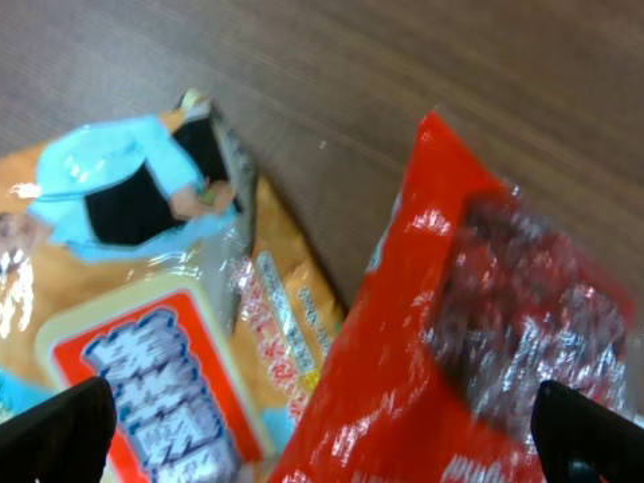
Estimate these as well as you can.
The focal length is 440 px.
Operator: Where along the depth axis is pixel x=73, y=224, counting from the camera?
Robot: Approx. 12.5 centimetres.
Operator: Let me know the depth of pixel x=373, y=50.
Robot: Approx. 18.6 centimetres.
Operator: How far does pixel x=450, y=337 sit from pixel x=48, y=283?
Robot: Approx. 11.6 centimetres.
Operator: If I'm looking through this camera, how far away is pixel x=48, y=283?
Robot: Approx. 12.6 centimetres.
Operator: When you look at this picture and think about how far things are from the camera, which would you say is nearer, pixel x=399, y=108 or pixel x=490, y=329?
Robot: Pixel x=490, y=329.
